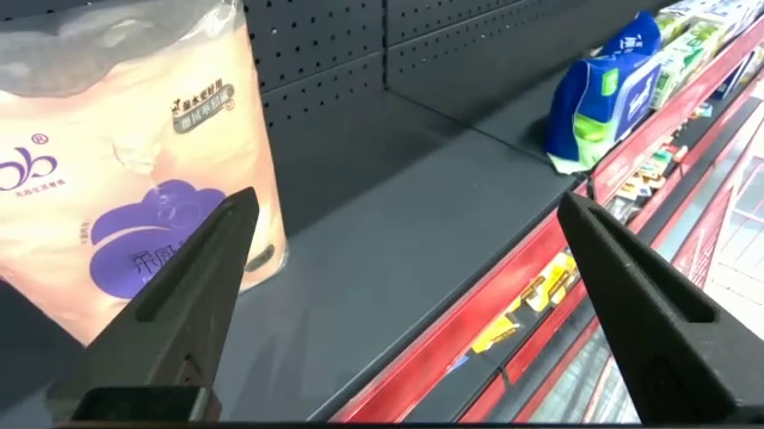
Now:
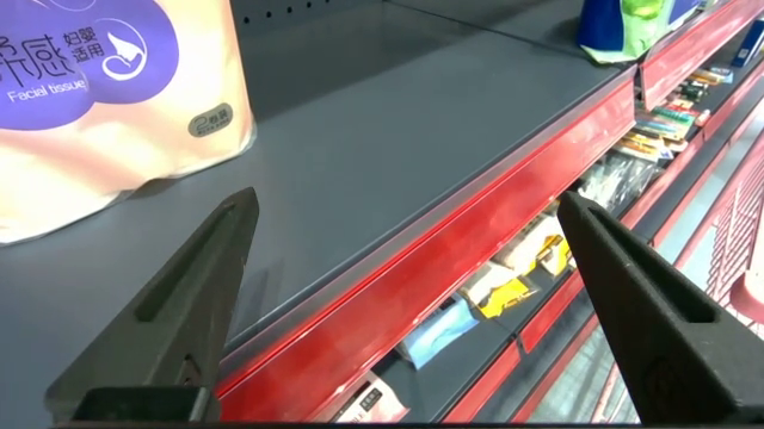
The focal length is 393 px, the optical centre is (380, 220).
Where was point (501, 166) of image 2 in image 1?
[474, 283]
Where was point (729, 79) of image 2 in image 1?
[709, 112]
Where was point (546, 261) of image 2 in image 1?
[530, 299]
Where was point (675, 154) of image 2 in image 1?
[653, 190]
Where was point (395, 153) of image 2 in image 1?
[395, 271]
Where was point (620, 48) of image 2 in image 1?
[576, 159]
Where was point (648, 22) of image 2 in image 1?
[596, 144]
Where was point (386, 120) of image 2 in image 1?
[387, 236]
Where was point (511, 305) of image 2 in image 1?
[498, 341]
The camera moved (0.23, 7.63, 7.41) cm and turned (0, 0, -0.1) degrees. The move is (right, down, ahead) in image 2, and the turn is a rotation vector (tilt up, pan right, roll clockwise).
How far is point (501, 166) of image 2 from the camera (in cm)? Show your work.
In image 1: (474, 283)
Lens distortion: small
Corrected for the turn = (474, 283) rotated by (0, 0, 0.1) degrees = (474, 283)
Disparity in y = 283 - 166 = 117 px
Pixels from centre = 283 - 220 = 63 px
Depth = (focal length × move down - pixels from centre × move ahead) / disparity = (393 × 7.63 - 63 × 7.41) / 117 = (2998.59 - 466.83) / 117 = 2531.76 / 117 = 21.6 cm
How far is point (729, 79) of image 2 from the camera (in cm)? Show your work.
In image 1: (709, 112)
Lens distortion: small
Corrected for the turn = (709, 112) rotated by (0, 0, 0.1) degrees = (709, 113)
Disparity in y = 113 - 79 = 34 px
Pixels from centre = 113 - 220 = -107 px
Depth = (focal length × move down - pixels from centre × move ahead) / disparity = (393 × 7.63 - (-107) × 7.41) / 34 = (2998.59 - (-792.87)) / 34 = 3791.46 / 34 = 111.5 cm
